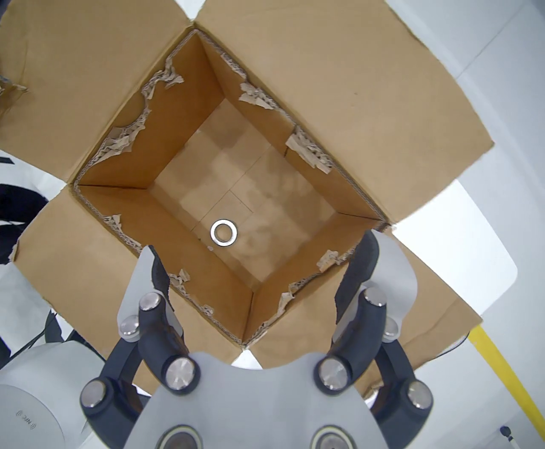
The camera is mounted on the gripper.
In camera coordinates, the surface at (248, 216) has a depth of 39.4 cm.
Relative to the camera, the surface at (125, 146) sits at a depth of 26.1 cm.
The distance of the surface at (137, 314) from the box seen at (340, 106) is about 22.9 cm.
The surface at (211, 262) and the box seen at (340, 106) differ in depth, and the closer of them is the box seen at (340, 106).
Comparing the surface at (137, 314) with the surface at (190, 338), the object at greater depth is the surface at (190, 338).
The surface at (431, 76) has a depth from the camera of 17.7 cm.
